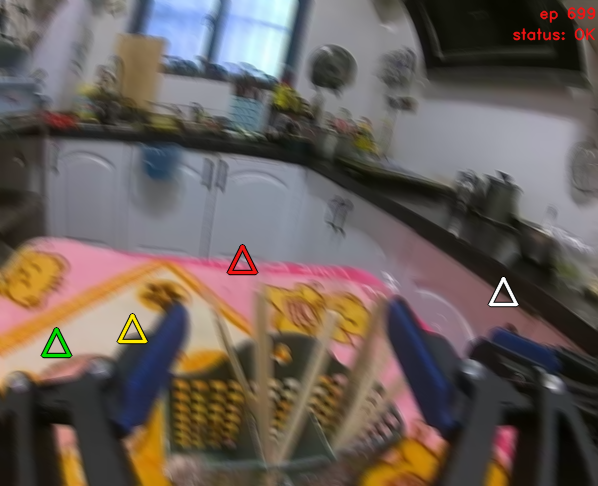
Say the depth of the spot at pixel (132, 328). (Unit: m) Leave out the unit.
0.384
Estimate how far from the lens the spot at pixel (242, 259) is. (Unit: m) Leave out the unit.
1.561
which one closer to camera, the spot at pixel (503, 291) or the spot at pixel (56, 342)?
spot at pixel (56, 342)
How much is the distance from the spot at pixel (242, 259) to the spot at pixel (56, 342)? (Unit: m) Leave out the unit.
1.260
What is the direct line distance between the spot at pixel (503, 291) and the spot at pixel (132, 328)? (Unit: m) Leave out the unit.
0.622
